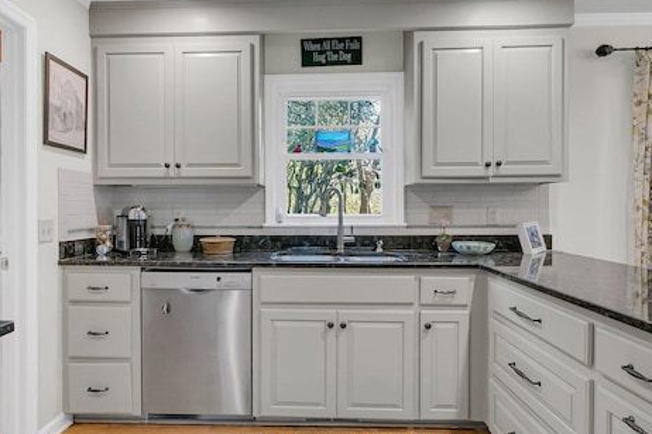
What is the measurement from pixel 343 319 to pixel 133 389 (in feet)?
4.02

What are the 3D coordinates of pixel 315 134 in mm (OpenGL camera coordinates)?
(-80, 569, -3518)

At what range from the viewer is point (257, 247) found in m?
3.38

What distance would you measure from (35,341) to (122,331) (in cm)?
44

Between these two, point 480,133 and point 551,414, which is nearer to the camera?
point 551,414

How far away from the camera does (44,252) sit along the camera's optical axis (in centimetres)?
248

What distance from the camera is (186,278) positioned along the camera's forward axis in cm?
268

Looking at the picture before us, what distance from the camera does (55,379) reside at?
8.44ft

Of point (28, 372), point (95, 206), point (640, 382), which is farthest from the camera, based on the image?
point (95, 206)

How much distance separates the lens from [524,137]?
314cm

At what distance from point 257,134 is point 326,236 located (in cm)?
82

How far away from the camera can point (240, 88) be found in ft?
10.1

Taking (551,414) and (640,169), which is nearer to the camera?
(551,414)

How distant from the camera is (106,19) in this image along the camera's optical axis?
3021mm

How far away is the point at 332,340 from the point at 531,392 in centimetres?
100

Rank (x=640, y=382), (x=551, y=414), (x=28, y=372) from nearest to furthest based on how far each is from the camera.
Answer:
(x=640, y=382), (x=551, y=414), (x=28, y=372)

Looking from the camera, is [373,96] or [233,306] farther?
[373,96]

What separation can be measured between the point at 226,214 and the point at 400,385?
157 centimetres

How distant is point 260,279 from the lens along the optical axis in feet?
8.90

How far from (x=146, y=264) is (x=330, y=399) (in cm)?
125

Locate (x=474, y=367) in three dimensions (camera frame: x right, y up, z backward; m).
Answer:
(0.79, -0.80, -2.74)

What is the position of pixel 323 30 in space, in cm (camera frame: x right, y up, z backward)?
(-2, 114, -313)

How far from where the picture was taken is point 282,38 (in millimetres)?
3442
